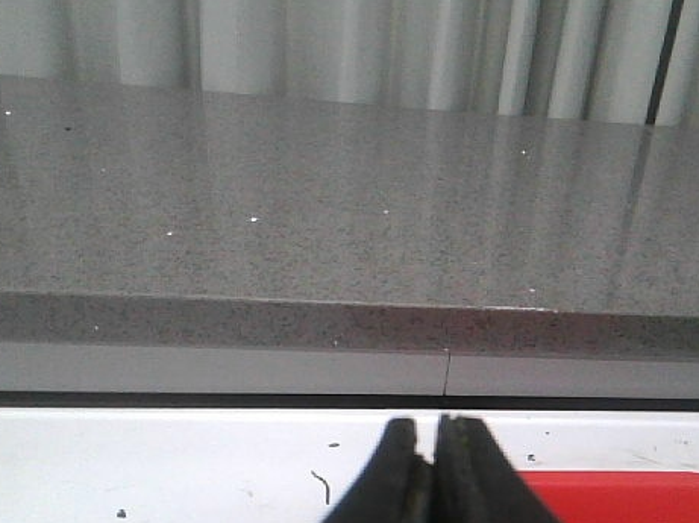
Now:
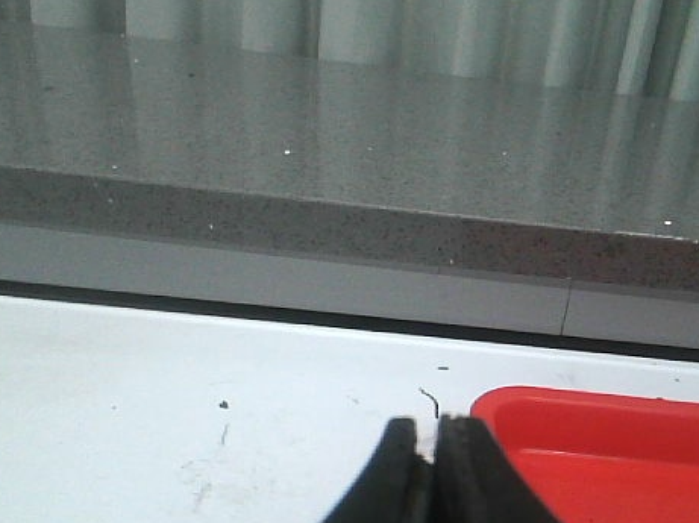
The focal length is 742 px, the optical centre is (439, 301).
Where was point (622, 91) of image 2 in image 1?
[503, 112]
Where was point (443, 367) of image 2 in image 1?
[334, 444]
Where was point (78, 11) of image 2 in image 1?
out of view
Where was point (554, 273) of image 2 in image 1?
[432, 346]
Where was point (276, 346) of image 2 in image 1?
[171, 438]
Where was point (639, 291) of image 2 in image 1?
[510, 355]
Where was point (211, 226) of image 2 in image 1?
[97, 327]
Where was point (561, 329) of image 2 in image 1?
[444, 390]
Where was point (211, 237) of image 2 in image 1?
[97, 337]
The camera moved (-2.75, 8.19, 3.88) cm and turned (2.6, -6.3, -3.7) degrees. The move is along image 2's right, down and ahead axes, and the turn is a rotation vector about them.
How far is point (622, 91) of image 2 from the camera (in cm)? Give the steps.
Match in image 1: (503, 112)
Lens distortion: small
With the camera's turn undone = (503, 112) rotated by (-2.6, 6.3, 3.7) degrees = (596, 152)
Disparity in y = 152 − 91 = 61 px
Pixels from centre = 152 − 301 = -149 px
Depth = (focal length × move down − pixels from centre × move ahead) / disparity = (742 × 8.19 − (-149) × 3.88) / 61 = (6076.98 − (-578.12)) / 61 = 6655.1 / 61 = 109.1 cm
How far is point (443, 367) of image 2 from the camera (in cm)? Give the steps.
Match in image 1: (334, 444)
Lens distortion: small
With the camera's turn undone = (334, 444) rotated by (-2.6, 6.3, 3.7) degrees = (406, 473)
Disparity in y = 473 − 367 = 106 px
Pixels from centre = 473 − 301 = 172 px
Depth = (focal length × move down − pixels from centre × move ahead) / disparity = (742 × 8.19 − 172 × 3.88) / 106 = (6076.98 − 667.36) / 106 = 5409.62 / 106 = 51.0 cm
